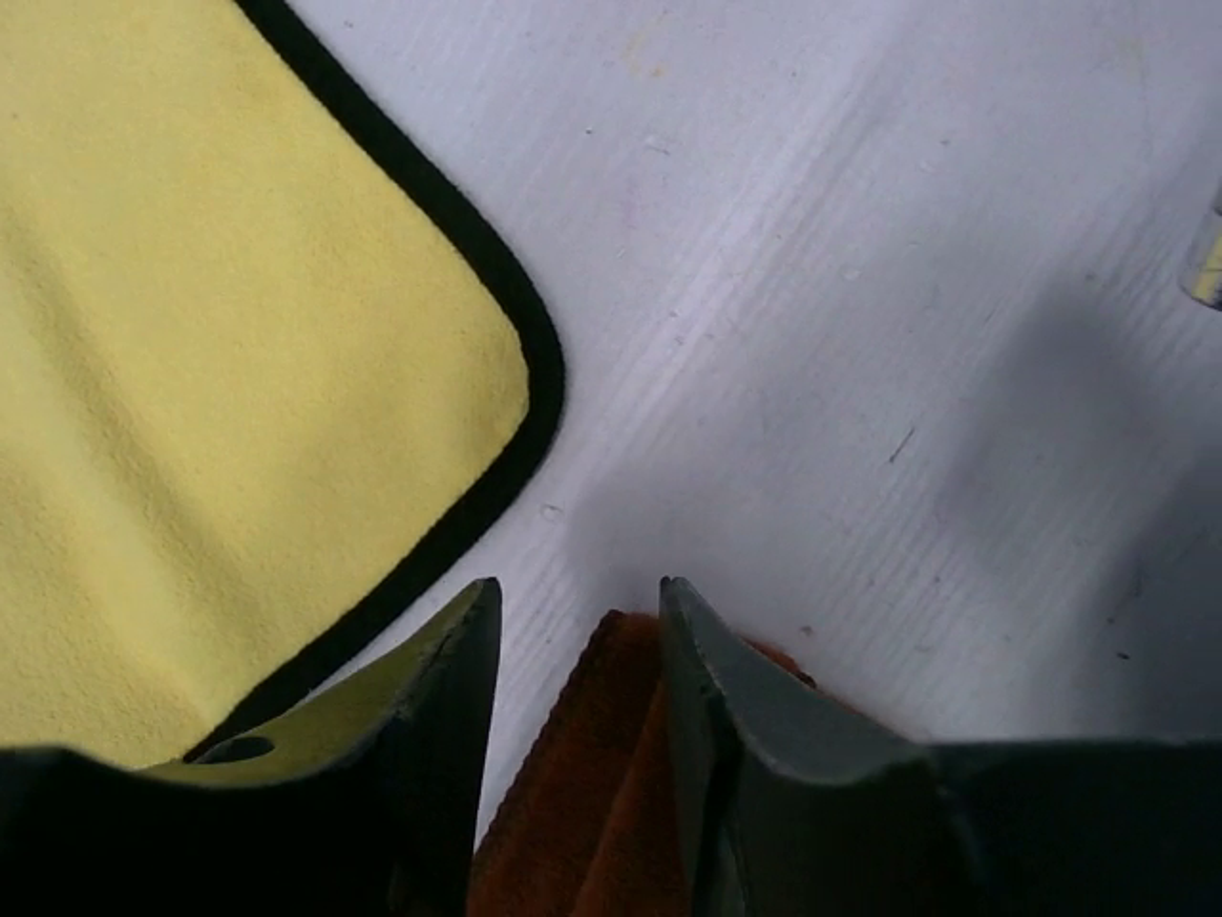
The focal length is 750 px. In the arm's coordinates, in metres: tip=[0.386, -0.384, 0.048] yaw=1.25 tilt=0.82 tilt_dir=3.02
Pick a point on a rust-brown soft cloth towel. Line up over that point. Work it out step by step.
Rust-brown soft cloth towel: pixel (583, 835)
Spot straight below the gripper: (615, 560)
Gap right in the picture ≈ -0.002 m
Gap up in the picture ≈ -0.055 m
Picture right, in the arm's axes = (cos(yaw), sin(yaw)) = (cos(1.25), sin(1.25)) = (0.315, 0.949)
Picture up, in the arm's axes = (-sin(yaw), cos(yaw)) = (-0.949, 0.315)
Move = gap right × picture right + gap up × picture up = -0.002 × (0.315, 0.949) + (-0.055) × (-0.949, 0.315) = (0.052, -0.019) m
Target = tip + move = (0.386, -0.384) + (0.052, -0.019) = (0.438, -0.403) m
Length of the move = √(0.052² + (-0.019)²) = 0.055 m
Lined up to begin with (within 0.02 m)? 0.055 ≥ 0.02, so no
